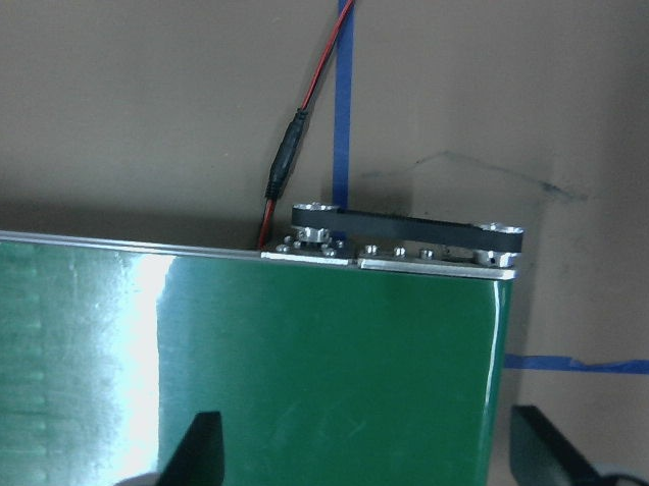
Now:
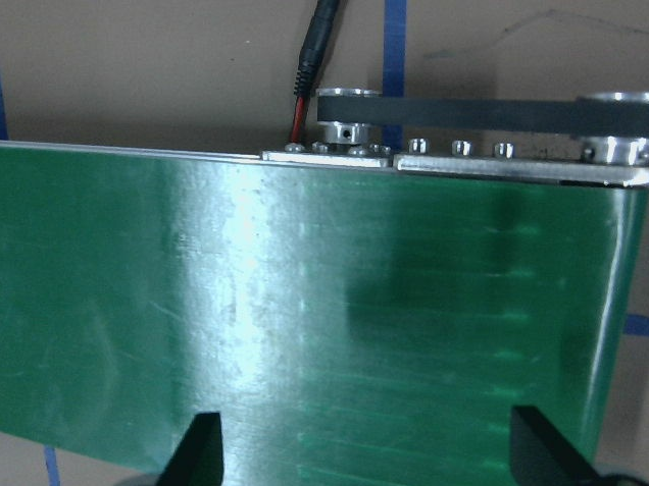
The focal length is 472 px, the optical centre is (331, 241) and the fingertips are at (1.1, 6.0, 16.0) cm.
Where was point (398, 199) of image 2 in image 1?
[360, 288]
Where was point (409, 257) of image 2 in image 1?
[368, 329]
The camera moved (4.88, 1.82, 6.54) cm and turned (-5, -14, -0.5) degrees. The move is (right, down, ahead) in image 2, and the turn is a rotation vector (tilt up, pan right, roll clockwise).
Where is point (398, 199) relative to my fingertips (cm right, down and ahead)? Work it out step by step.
Same point in image 1: (360, 288)
Lens distortion: small
With the camera's turn undone = (360, 288) rotated by (5, 14, 0.5) degrees = (479, 248)
Parallax in x = 479 - 398 = 81 px
Pixels from centre = 479 - 331 = 148 px
Depth = (focal length × move right - pixels from centre × move ahead) / parallax = (472 × 4.88 - 148 × 6.54) / 81 = (2303.36 - 967.92) / 81 = 1335.44 / 81 = 16.5 cm
Right of the camera = (x - centre x) × depth / focal length = (398 - 331) × 16.5 / 472 = 2.3 cm
Down from the camera = (y - centre y) × depth / focal length = (199 - 241) × 16.5 / 472 = -1.5 cm
Offset = (right, down, depth) - fingertips = (2.3, -1.5, 16.5) - (1.1, 6.0, 16.0) = (1.2, -7.5, 0.5) cm
Would closing now pinch that exact spot? no
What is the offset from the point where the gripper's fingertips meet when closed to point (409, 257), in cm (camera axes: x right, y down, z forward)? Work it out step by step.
Same point in image 1: (368, 329)
Lens distortion: small
With the camera's turn undone = (368, 329) rotated by (5, 14, 0.5) degrees = (487, 291)
Parallax in x = 487 - 409 = 78 px
Pixels from centre = 487 - 331 = 156 px
Depth = (focal length × move right - pixels from centre × move ahead) / parallax = (472 × 4.88 - 156 × 6.54) / 78 = (2303.36 - 1020.24) / 78 = 1283.12 / 78 = 16.5 cm
Right of the camera = (x - centre x) × depth / focal length = (409 - 331) × 16.5 / 472 = 2.7 cm
Down from the camera = (y - centre y) × depth / focal length = (257 - 241) × 16.5 / 472 = 0.6 cm
Offset = (right, down, depth) - fingertips = (2.7, 0.6, 16.5) - (1.1, 6.0, 16.0) = (1.6, -5.4, 0.5) cm
Would closing now pinch that exact spot? no
